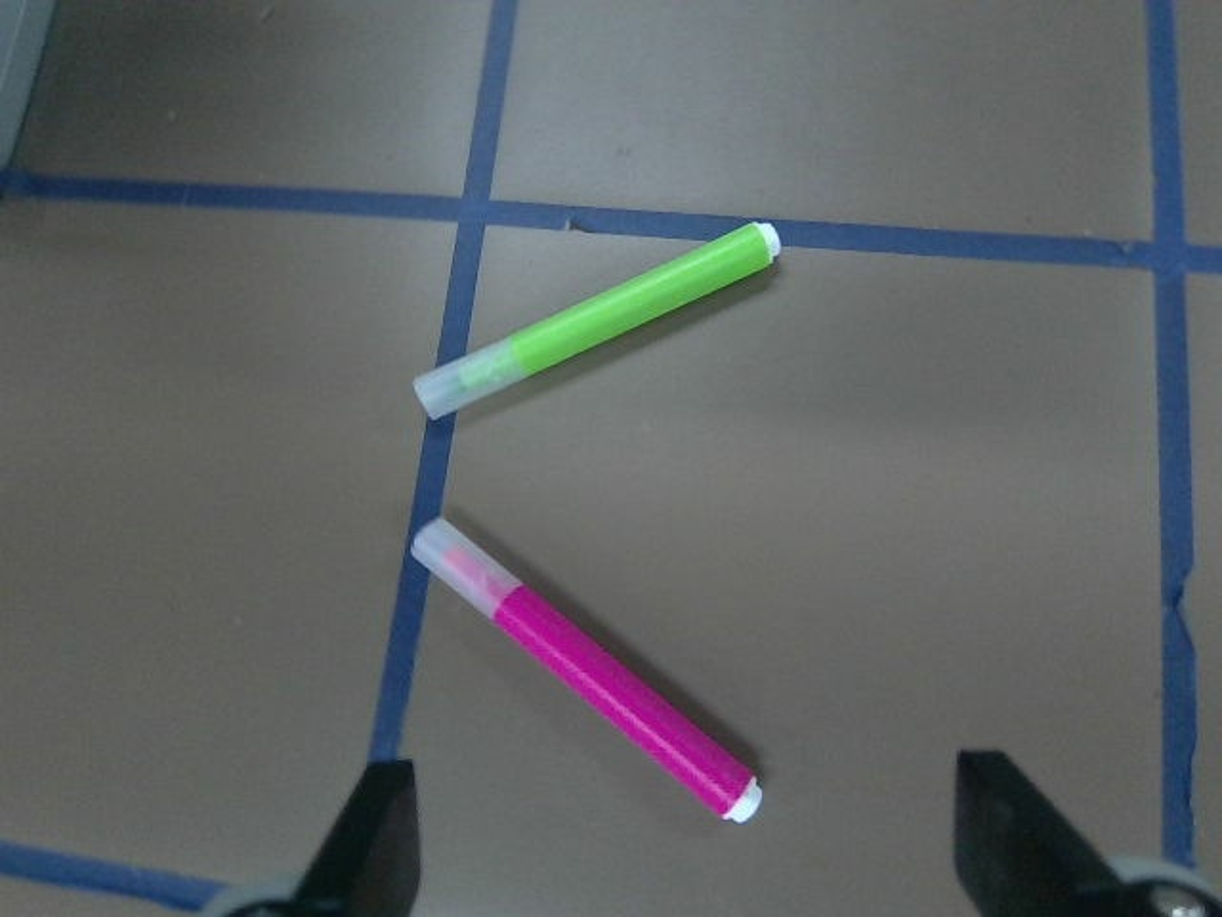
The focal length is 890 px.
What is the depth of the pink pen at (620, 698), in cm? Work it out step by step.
Real size ≈ 13.5 cm
Edge pixels: (419, 531), (755, 811)
Size in the image = √((755 − 419)² + (811 − 531)²) = 437 px
Distance from the camera = focal length × real size / size in the image = 890 × 13.5 / 437 = 27.5 cm
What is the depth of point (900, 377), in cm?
29.7
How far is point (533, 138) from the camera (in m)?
0.329
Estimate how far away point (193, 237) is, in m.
0.331
